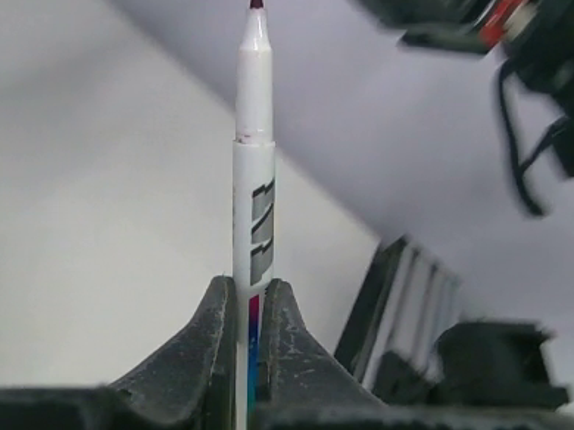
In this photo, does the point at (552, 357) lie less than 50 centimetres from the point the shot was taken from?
Yes.
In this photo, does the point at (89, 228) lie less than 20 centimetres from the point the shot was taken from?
No.
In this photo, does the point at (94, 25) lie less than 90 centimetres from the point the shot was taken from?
Yes.
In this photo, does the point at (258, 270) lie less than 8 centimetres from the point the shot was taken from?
No.
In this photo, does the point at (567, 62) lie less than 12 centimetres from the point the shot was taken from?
No.
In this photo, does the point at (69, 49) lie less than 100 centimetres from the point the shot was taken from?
Yes.
